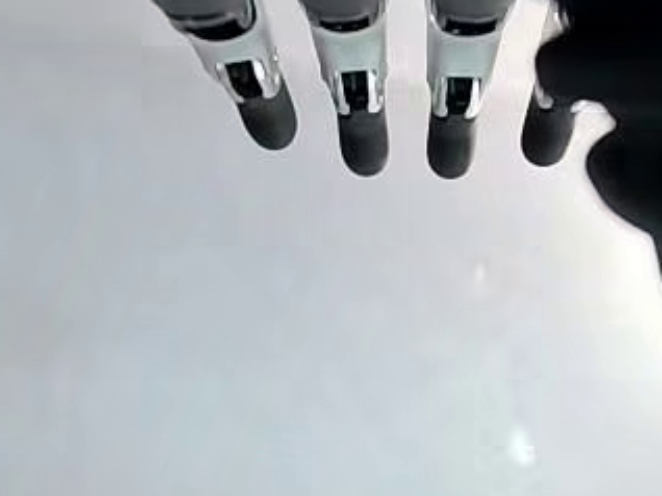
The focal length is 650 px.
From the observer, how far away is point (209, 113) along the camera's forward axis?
38.41 inches

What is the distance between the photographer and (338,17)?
0.17m

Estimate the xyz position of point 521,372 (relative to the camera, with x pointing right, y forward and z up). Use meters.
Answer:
(0.280, 0.927, -0.183)

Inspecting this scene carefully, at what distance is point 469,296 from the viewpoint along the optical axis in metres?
0.95

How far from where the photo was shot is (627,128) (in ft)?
0.20

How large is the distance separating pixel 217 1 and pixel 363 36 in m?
0.08

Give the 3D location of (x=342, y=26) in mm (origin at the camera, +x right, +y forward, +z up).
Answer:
(3, 173, 58)

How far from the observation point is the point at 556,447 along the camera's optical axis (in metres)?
0.90

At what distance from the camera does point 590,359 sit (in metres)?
0.95

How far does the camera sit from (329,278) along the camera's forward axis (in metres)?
0.93

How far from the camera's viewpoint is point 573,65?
2.35 inches

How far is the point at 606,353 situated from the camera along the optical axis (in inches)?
37.59

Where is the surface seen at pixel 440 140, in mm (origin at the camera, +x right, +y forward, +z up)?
(43, 249, 42)
